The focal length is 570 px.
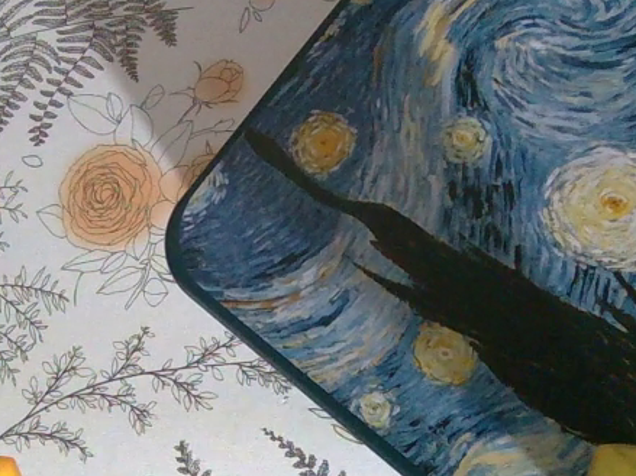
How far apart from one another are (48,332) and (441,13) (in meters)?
0.162

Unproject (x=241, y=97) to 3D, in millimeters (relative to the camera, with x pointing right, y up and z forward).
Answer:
(-28, 50, 205)

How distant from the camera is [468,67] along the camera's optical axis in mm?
131

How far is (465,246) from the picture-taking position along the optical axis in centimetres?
12.5

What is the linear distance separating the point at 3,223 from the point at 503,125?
0.590 feet

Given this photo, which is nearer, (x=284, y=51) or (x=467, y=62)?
(x=467, y=62)

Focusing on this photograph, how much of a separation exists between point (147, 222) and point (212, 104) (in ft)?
0.160

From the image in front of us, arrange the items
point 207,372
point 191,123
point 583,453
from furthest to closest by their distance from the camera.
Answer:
point 191,123
point 207,372
point 583,453

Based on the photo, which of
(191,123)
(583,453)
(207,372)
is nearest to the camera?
(583,453)

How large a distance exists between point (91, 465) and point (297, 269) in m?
0.111

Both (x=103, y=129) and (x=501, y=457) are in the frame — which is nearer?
(x=501, y=457)

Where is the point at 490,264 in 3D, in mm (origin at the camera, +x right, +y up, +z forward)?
(37, -6, 124)

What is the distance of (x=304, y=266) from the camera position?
0.131m

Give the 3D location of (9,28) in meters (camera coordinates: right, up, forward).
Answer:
(-0.126, 0.086, 0.229)

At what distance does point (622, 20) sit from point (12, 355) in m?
0.208

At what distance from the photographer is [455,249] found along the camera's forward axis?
0.125 m

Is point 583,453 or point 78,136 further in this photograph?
point 78,136

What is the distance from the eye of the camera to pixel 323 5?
0.686ft

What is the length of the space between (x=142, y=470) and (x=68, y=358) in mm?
47

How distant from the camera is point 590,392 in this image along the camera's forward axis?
0.376 ft

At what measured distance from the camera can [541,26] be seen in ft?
0.424

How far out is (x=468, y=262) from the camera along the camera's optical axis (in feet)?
0.408

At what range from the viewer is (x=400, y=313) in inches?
4.92
